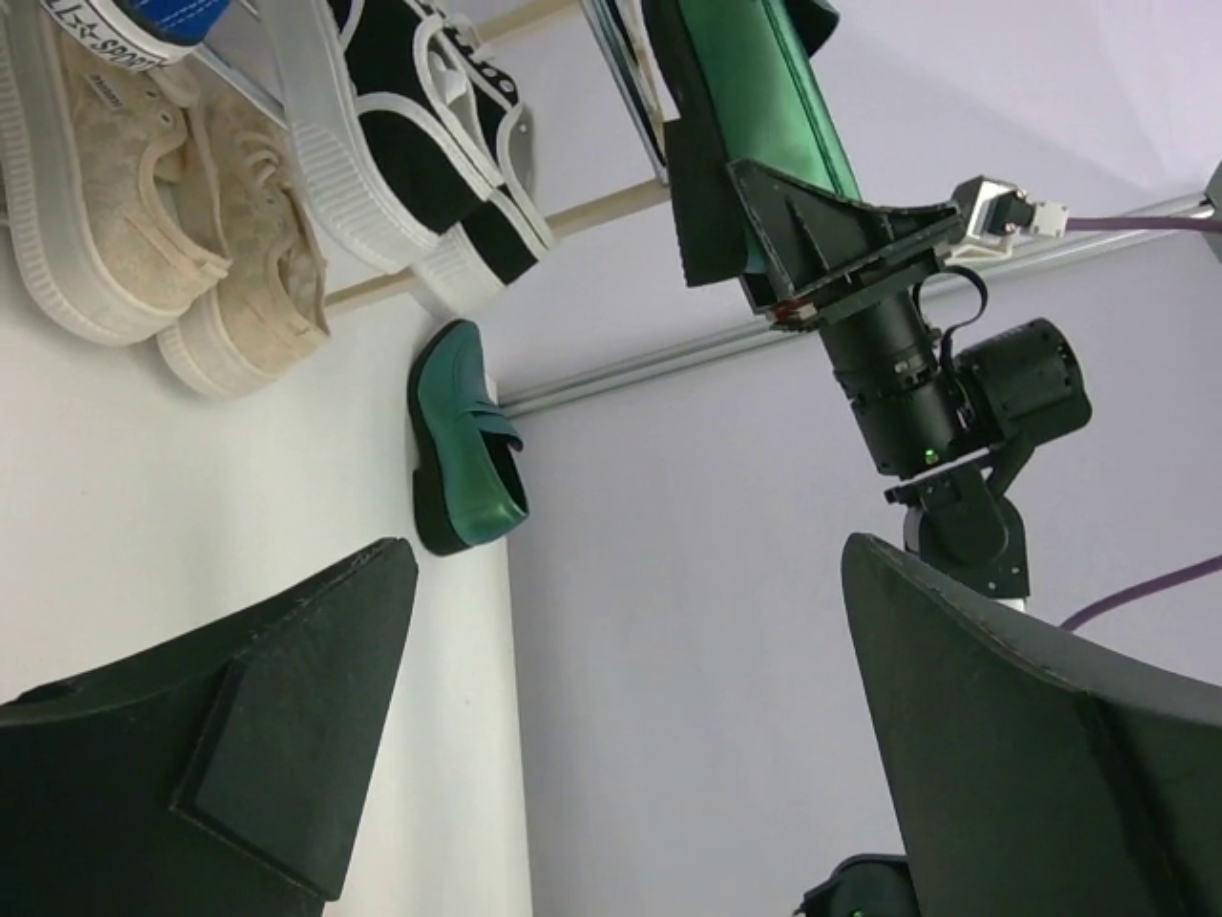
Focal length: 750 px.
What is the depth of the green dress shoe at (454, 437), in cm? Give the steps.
True size: about 10.9 cm
Edge pixels: (416, 441), (517, 432)
Size in the image = sqrt((517 - 416)^2 + (441 - 432)^2) = 101 px
Depth = focal length * true size / size in the image = 750 * 10.9 / 101 = 80.9 cm
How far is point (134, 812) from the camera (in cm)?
6.7
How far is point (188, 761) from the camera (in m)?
0.075
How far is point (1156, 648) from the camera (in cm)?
75.3
